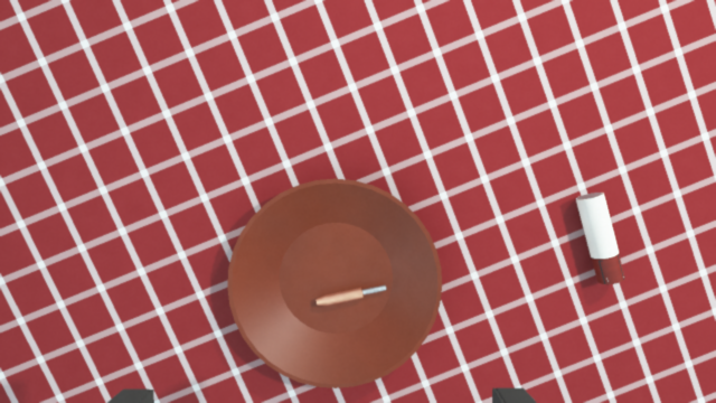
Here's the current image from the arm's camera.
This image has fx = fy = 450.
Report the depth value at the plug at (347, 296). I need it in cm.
32.4 cm
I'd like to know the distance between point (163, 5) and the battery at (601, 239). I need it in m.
0.349 m
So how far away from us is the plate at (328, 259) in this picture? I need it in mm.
329 mm
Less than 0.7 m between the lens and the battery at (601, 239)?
yes
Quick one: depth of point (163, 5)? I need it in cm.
31.2 cm
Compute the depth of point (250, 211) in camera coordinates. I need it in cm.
32.8 cm
